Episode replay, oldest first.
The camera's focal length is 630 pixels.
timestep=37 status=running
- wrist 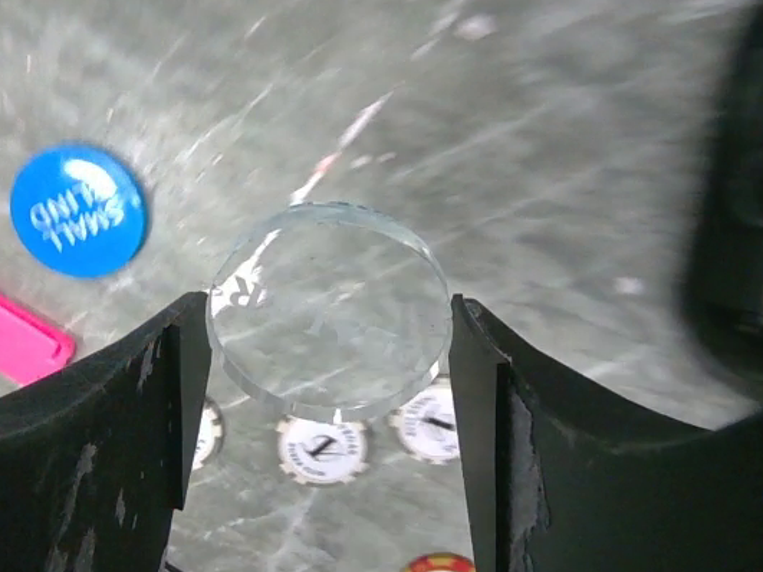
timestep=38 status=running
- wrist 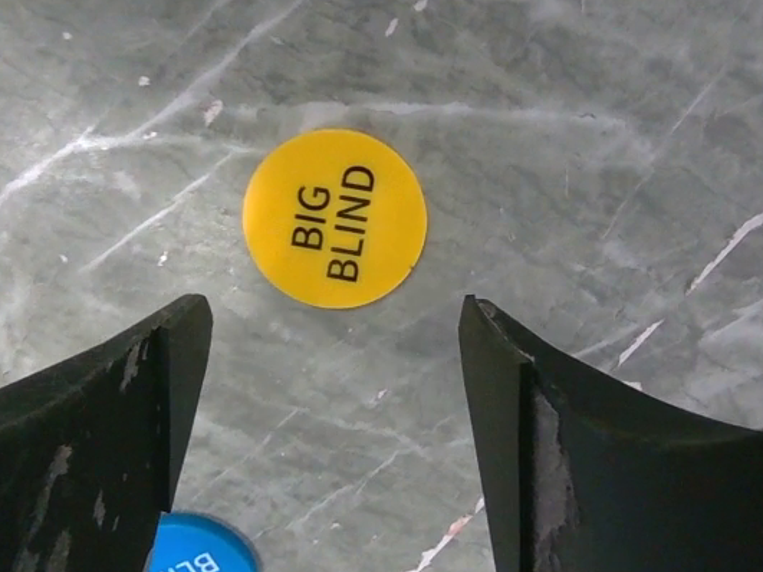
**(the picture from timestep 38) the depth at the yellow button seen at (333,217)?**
6.7 inches, roughly.

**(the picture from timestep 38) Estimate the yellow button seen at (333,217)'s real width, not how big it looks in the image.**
About 2.0 inches, judging by the image.

